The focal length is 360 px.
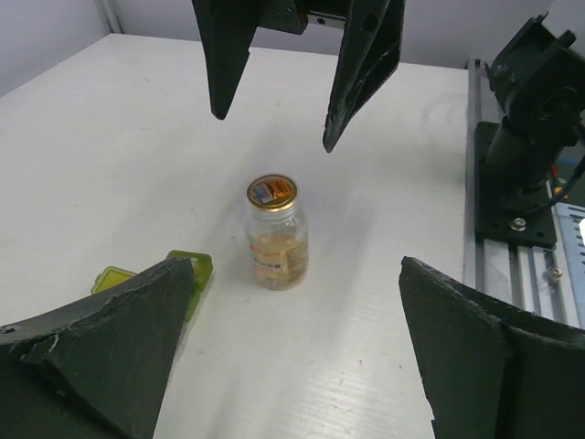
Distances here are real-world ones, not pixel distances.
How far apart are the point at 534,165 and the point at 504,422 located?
0.35m

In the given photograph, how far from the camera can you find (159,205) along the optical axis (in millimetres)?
387

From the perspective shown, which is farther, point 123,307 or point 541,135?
point 541,135

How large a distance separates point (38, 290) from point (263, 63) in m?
0.48

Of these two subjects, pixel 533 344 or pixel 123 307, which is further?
pixel 123 307

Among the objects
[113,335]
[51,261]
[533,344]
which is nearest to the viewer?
[533,344]

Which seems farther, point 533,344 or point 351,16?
point 351,16

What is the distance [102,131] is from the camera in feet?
1.61

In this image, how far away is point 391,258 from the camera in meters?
0.33

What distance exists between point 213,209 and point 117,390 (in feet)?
0.97

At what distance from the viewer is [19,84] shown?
611 mm

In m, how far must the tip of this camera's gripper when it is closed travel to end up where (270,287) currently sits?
0.17

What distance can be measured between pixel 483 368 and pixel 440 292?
0.03 m

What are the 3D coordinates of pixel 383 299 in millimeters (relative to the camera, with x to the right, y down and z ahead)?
(76, 64, 301)

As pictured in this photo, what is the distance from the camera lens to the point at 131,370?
98mm

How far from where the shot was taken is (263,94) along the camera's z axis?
53.8cm

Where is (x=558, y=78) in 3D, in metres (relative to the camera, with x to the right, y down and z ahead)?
(0.213, -0.116, 0.284)

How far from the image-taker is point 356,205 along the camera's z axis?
14.81 inches

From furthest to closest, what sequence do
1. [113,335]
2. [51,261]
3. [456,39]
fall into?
[456,39], [51,261], [113,335]

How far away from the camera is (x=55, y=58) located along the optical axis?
0.66 meters

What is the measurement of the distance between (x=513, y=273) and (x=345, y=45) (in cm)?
25.2

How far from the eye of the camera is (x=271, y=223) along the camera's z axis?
255 millimetres

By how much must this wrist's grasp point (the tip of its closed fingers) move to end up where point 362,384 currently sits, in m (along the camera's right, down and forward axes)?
(0.050, 0.098, 0.106)

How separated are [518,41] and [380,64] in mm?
175

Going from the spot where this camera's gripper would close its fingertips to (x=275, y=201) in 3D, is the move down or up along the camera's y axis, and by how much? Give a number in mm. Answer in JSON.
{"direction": "up", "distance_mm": 33}

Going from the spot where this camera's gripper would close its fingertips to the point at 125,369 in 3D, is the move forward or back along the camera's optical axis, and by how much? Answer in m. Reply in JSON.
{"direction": "back", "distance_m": 0.054}

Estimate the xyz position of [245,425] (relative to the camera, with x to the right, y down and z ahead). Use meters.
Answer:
(-0.032, 0.137, 0.240)
